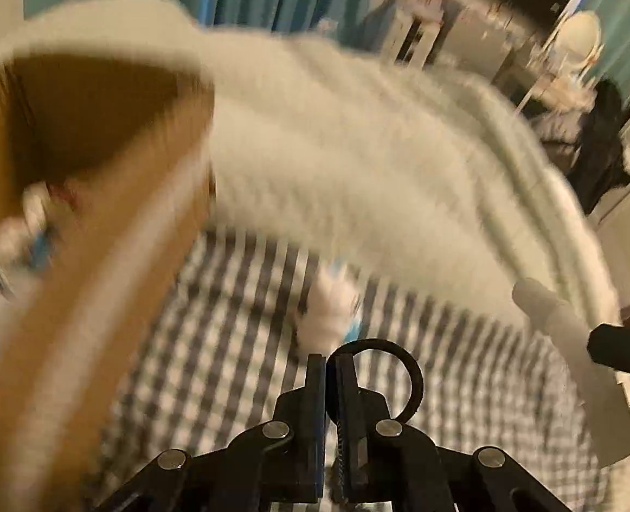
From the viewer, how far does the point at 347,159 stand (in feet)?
1.257

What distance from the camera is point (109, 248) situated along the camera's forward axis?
0.122 m

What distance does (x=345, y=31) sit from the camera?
1.805 m

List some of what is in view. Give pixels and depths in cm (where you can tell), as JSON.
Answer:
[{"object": "open cardboard box", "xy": [85, 261], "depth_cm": 10.7}, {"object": "black ring", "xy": [410, 368]}, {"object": "checked cloth", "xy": [242, 320], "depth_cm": 25.6}]

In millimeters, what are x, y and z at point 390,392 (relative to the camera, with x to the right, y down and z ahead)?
(64, 116, 263)

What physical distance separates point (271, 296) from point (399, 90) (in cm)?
46.6

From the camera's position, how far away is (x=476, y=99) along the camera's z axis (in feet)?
1.744

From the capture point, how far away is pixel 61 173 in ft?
0.881

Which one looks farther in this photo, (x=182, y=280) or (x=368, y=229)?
(x=368, y=229)

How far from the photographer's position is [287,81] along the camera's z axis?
46.0 centimetres

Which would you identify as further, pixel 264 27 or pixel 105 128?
pixel 264 27

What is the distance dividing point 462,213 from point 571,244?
20.8cm

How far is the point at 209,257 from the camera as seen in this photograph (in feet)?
0.926

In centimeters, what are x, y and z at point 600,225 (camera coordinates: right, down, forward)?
(216.6, -28.2, 184.8)

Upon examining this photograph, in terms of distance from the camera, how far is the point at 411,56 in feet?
5.137

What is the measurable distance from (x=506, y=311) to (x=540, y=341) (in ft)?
0.200

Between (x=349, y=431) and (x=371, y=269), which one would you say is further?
(x=371, y=269)

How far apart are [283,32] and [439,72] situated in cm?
174.3
